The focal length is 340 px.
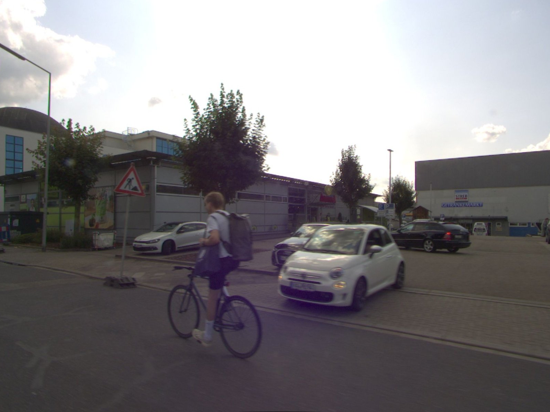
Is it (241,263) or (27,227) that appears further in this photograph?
(27,227)

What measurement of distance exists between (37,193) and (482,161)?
60348mm

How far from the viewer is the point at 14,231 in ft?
69.5

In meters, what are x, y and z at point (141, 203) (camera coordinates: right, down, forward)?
(-8.22, -0.18, 20.83)

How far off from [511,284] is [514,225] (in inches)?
2177

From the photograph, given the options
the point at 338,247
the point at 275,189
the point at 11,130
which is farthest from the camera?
the point at 11,130

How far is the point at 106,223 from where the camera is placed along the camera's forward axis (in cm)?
2279

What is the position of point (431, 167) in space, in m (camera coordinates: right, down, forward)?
(27.60, -6.47, 59.29)

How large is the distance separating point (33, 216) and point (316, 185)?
81.9 feet

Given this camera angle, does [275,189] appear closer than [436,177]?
Yes

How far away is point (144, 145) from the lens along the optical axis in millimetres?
58868

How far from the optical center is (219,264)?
3.58 m

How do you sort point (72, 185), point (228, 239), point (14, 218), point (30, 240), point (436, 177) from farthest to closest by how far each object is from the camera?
1. point (436, 177)
2. point (14, 218)
3. point (30, 240)
4. point (72, 185)
5. point (228, 239)

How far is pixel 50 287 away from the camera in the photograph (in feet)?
25.6

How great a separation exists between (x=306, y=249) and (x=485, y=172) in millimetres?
58640

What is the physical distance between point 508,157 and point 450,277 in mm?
55273

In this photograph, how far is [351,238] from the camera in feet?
27.8

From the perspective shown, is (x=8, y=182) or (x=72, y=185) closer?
(x=72, y=185)

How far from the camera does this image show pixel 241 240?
381cm

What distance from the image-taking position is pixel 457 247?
14.3 m

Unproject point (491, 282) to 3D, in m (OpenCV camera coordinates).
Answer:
(5.37, 1.84, 8.31)

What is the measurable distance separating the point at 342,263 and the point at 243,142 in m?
9.28

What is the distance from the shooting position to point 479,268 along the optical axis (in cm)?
1042
